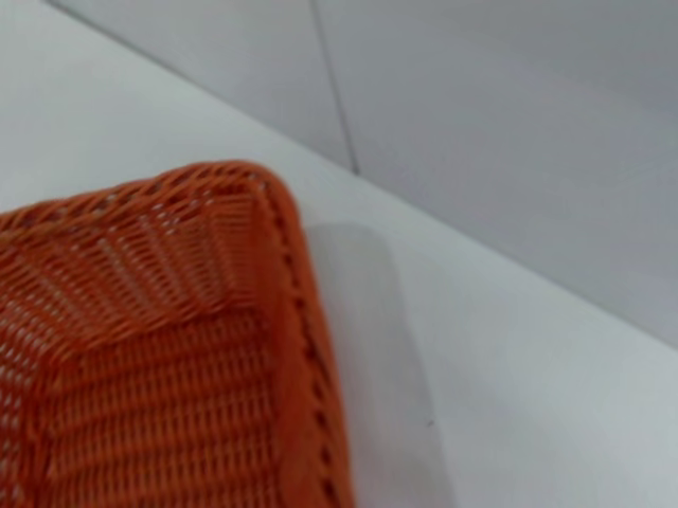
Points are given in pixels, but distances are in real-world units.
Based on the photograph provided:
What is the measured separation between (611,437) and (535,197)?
0.129 m

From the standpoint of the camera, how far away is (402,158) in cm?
38.4

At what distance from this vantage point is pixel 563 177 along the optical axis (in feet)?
0.995

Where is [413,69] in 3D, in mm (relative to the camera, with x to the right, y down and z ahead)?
(33, -91, 314)

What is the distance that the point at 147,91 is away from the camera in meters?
0.511

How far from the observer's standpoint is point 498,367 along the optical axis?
0.360m

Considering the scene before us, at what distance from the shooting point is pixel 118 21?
20.85 inches

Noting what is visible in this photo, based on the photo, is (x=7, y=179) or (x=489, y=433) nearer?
(x=489, y=433)

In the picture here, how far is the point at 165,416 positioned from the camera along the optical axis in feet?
1.207

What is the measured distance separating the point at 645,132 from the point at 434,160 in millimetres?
128

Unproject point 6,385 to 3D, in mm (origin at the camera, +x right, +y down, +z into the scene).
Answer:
(-192, 74, 367)

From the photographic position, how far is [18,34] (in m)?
0.586

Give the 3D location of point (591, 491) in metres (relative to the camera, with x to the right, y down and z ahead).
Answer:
(0.121, 0.117, 0.320)

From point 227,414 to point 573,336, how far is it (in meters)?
0.200

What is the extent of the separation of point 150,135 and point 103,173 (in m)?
0.044

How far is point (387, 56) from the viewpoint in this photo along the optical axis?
320 mm

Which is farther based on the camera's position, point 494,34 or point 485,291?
point 485,291

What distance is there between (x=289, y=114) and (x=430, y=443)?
233 mm

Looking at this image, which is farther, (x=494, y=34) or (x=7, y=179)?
(x=7, y=179)

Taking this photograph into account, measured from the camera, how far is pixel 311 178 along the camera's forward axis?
443mm

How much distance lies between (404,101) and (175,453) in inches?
8.98
